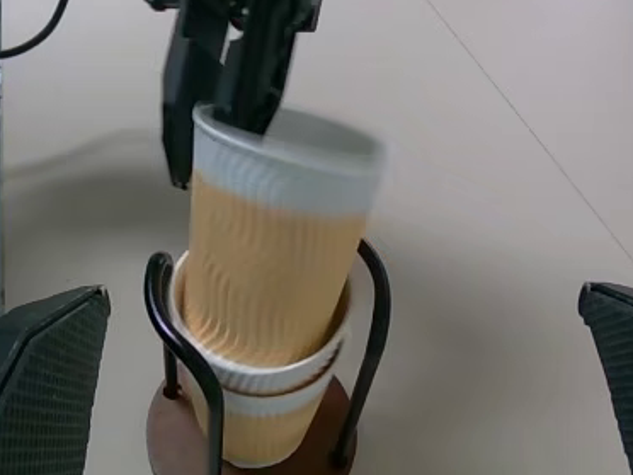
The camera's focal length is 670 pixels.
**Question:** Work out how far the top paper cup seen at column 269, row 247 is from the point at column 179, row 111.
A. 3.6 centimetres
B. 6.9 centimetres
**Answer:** B.

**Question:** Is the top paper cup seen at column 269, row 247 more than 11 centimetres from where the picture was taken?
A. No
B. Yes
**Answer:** B.

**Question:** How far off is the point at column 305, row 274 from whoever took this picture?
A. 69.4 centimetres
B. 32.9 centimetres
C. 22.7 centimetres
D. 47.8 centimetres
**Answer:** C.

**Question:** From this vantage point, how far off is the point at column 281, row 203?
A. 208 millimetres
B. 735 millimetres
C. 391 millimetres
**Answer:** A.

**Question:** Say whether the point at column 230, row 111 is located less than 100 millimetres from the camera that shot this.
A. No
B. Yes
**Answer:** A.

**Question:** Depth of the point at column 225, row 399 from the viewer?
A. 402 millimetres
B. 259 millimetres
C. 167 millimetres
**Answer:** B.

